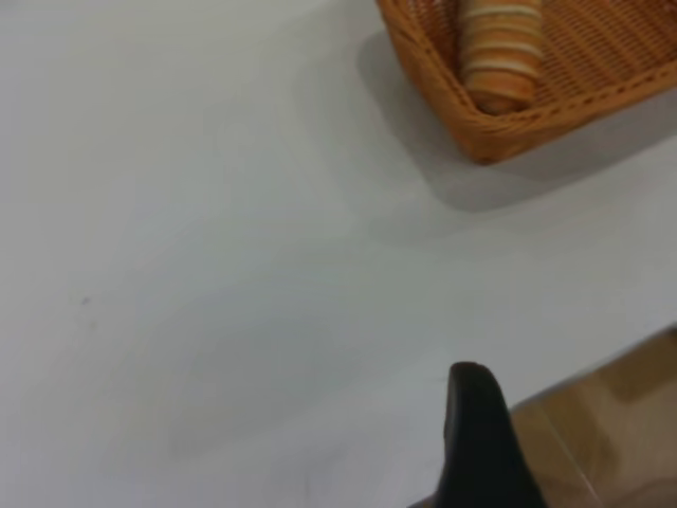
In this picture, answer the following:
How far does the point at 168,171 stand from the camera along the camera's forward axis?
1.709 feet

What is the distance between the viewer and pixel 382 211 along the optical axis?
49.6 centimetres

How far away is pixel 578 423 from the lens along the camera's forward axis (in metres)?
1.24

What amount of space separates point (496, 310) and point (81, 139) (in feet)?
1.18

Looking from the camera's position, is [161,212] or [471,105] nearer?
[471,105]

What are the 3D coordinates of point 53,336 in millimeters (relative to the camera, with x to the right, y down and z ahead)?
(-205, 52, 459)

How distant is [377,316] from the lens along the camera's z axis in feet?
1.49

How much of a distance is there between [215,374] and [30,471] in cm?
12.8

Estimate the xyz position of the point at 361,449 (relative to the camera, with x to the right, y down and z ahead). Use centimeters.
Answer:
(1.0, 11.9, 41.2)

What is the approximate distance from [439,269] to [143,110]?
0.938ft

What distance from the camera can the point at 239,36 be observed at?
58.7 centimetres

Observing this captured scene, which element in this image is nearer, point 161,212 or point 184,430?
point 184,430

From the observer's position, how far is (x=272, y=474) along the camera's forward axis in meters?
0.41

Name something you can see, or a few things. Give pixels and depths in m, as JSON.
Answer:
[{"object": "basket", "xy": [550, 111], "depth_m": 0.416}, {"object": "bread", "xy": [497, 54], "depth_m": 0.485}]

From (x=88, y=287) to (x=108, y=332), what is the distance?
0.04 metres

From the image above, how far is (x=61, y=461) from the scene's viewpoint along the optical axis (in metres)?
0.42

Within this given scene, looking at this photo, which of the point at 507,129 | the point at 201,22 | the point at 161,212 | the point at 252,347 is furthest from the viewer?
the point at 201,22

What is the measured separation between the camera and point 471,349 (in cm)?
44.0
